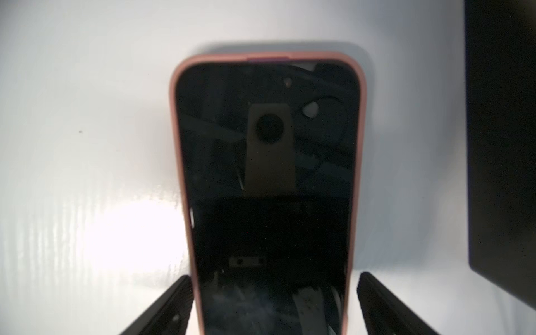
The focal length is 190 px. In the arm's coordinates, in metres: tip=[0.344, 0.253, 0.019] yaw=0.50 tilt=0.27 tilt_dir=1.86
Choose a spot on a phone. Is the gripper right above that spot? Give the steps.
Phone: at (252, 95)
Spot straight below the gripper: (271, 281)
Error right in the image ≈ -0.008 m
Error up in the image ≈ 0.081 m
Image right, in the arm's axes = (cos(yaw), sin(yaw)) = (cos(0.50), sin(0.50)) = (0.878, 0.479)
Image up, in the arm's axes = (-sin(yaw), cos(yaw)) = (-0.479, 0.878)
Move = error right × image right + error up × image up = -0.008 × (0.878, 0.479) + 0.081 × (-0.479, 0.878) = (-0.046, 0.067) m
New position = tip + move = (0.344, 0.253) + (-0.046, 0.067) = (0.298, 0.320) m
Distance to move = √((-0.046)² + 0.067²) = 0.081 m
Lined up (within 0.02 m)? 0.081 ≥ 0.02, so no
